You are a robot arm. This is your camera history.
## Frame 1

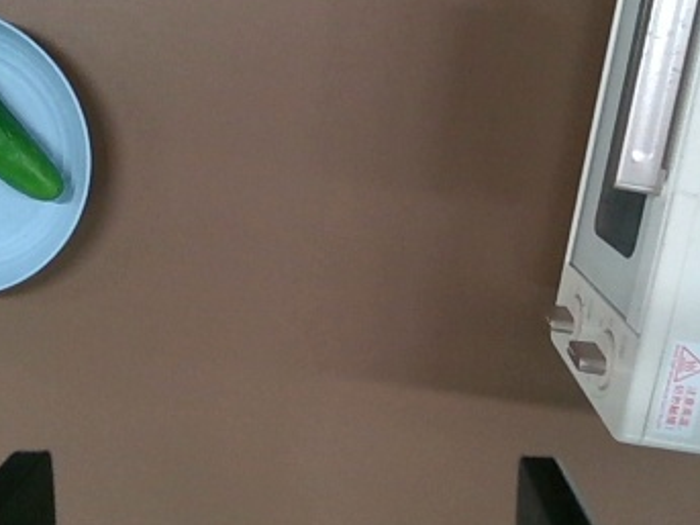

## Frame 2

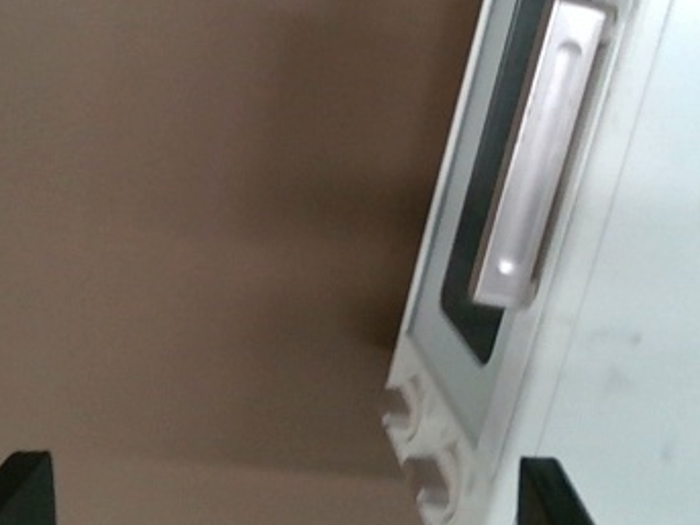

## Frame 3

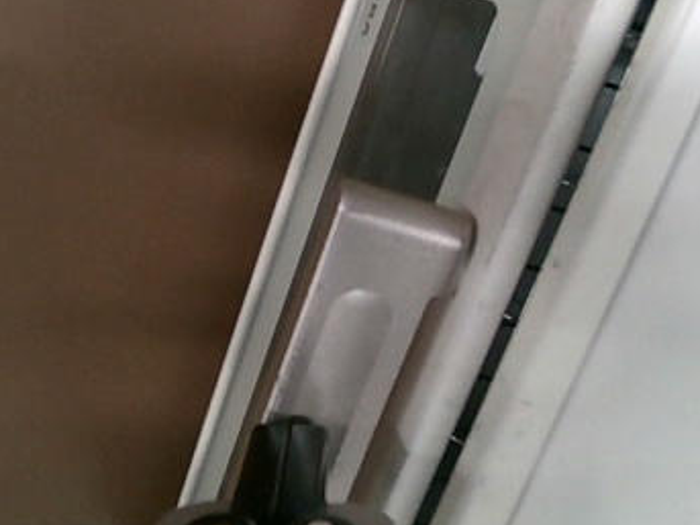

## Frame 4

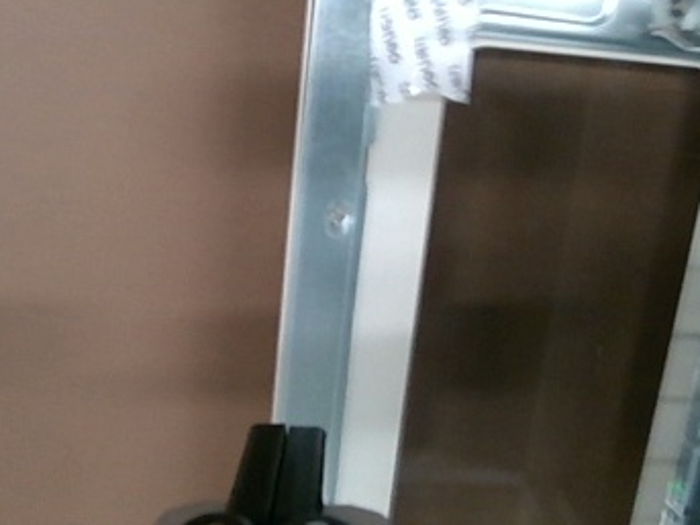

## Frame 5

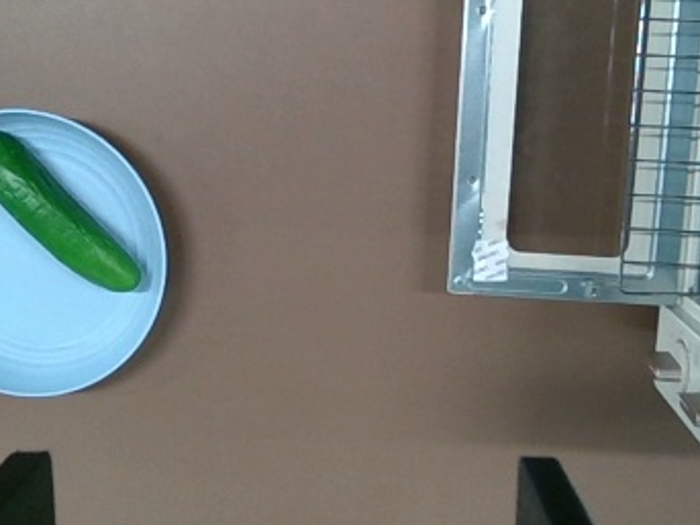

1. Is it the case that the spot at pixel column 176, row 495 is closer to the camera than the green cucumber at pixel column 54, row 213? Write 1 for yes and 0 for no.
0
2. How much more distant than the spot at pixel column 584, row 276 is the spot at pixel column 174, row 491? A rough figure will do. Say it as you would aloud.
Ninety-three millimetres.
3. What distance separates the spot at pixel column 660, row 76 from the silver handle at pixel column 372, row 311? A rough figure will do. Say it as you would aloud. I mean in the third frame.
Sixty-six millimetres.
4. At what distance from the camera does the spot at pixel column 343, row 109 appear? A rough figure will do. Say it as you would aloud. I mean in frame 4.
Two hundred eleven millimetres.
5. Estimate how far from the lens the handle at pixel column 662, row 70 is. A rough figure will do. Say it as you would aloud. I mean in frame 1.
Four hundred twelve millimetres.
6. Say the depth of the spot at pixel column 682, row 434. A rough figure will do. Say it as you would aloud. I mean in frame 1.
Four hundred forty-nine millimetres.
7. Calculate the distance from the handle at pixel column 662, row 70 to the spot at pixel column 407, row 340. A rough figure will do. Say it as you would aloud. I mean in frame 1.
Three hundred nineteen millimetres.
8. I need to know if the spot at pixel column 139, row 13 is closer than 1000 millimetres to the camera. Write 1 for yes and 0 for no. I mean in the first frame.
1
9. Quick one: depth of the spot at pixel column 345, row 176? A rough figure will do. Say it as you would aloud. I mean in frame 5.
Six hundred five millimetres.
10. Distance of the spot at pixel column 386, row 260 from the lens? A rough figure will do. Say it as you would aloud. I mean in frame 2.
Five hundred thirty-six millimetres.
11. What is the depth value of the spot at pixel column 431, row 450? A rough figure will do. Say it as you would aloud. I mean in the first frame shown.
Six hundred eighty-two millimetres.
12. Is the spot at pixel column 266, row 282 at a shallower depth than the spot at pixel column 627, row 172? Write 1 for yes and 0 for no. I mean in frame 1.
0
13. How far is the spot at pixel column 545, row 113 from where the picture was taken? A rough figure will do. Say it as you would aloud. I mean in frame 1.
Six hundred nine millimetres.
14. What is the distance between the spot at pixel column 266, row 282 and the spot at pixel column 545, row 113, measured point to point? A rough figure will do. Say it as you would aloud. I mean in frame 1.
Two hundred sixty-one millimetres.
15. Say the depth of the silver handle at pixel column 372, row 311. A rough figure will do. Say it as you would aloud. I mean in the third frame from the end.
One hundred fifty-one millimetres.
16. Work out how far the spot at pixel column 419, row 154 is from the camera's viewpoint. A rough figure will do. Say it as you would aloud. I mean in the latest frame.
Six hundred millimetres.
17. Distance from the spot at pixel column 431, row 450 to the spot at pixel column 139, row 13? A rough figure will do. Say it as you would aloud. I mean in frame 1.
Four hundred twenty-nine millimetres.
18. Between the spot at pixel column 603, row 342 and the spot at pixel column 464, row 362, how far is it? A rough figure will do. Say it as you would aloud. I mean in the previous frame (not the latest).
Fifty-four millimetres.
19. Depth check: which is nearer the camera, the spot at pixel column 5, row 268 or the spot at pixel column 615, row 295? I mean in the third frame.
The spot at pixel column 615, row 295.
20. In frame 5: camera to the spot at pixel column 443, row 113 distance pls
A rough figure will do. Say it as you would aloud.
Five hundred ninety-two millimetres.
